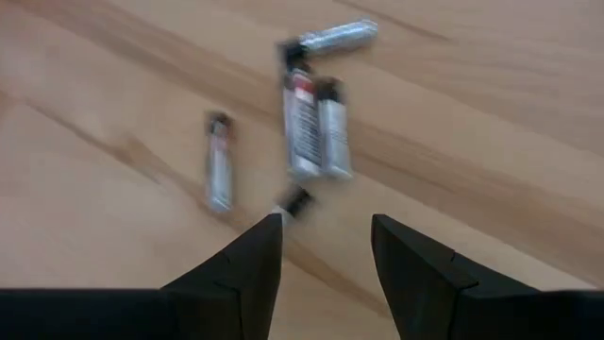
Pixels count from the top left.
Would you say the silver Energizer battery @ (219,187) is left or right of the gripper? left
how much further does the gripper need to advance to be level with the silver Energizer battery @ (219,187)
(in inches) about 1.3 inches
